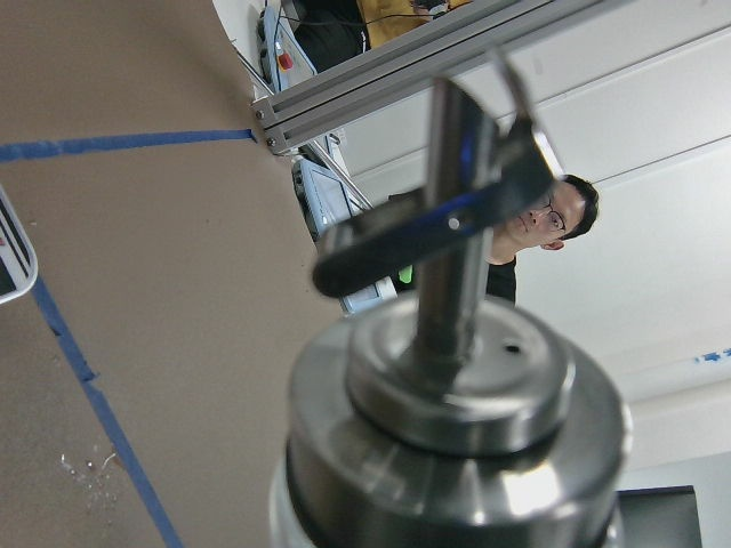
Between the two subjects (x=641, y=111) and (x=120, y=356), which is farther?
(x=641, y=111)

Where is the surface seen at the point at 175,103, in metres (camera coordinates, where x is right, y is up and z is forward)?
(-0.169, 0.149, 0.466)

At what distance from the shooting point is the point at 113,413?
297 mm

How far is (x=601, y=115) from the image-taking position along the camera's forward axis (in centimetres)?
229.0

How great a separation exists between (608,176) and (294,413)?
250.0cm

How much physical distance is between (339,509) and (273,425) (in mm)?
341

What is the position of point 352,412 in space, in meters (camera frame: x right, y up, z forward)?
(-0.004, -0.036, 0.135)

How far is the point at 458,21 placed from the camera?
1.754ft

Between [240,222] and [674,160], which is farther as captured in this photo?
[674,160]

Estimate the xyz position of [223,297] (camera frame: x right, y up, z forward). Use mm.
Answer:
(-119, -21, 438)

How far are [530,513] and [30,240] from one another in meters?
0.283

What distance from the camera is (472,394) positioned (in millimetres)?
126

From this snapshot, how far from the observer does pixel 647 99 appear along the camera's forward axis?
7.353ft

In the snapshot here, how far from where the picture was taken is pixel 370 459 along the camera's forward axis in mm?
124

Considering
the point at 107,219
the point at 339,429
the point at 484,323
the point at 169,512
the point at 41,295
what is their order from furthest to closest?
the point at 107,219 > the point at 169,512 > the point at 41,295 > the point at 484,323 > the point at 339,429

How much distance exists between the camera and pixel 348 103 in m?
0.579

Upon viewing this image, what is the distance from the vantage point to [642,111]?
2254 mm

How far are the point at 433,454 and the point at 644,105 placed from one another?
8.324 feet

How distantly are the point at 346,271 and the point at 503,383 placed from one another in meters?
0.047

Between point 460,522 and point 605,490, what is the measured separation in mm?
37

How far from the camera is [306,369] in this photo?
151 mm

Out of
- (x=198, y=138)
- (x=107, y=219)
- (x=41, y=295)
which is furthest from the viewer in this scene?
(x=198, y=138)

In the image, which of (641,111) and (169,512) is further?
(641,111)
